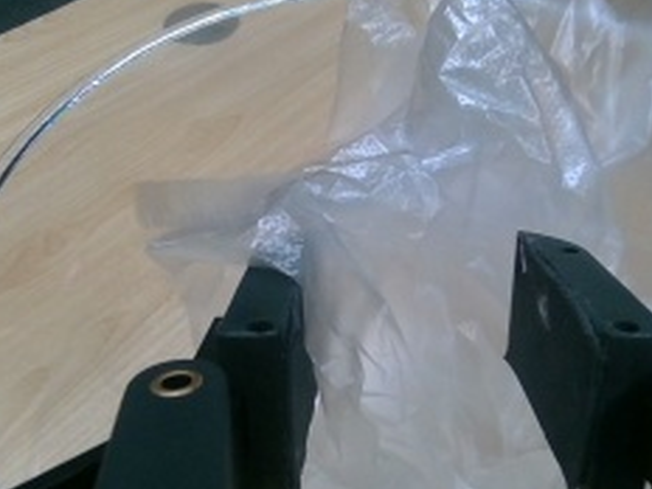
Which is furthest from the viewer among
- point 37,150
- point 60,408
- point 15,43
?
point 15,43

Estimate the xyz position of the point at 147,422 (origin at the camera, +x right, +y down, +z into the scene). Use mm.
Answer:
(-18, 18, 62)

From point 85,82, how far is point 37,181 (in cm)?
8.2

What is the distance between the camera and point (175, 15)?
1.390 ft

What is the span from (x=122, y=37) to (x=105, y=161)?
11.5 cm

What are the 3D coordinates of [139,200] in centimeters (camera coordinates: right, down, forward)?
(-9.6, -2.2, 32.1)

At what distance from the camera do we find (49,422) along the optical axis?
25.2cm

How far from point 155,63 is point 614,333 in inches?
14.78

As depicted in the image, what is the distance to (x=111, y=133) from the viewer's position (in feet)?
1.161

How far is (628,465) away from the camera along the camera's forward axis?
2.88 inches

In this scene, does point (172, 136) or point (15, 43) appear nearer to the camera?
point (172, 136)

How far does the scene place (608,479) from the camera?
0.074 m

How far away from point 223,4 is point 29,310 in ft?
0.834

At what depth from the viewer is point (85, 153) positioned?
34.5 cm

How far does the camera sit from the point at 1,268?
29.9 centimetres

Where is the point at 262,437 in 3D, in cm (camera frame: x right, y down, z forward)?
(-0.8, 2.4, 7.7)

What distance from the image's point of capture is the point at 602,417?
0.232 ft

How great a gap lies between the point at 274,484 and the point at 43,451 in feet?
0.662

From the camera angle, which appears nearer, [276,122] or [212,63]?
[276,122]

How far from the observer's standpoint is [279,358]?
0.246 ft

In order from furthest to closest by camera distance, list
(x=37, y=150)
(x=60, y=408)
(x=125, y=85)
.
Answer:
(x=125, y=85), (x=37, y=150), (x=60, y=408)

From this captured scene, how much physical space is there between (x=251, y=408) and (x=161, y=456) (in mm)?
20
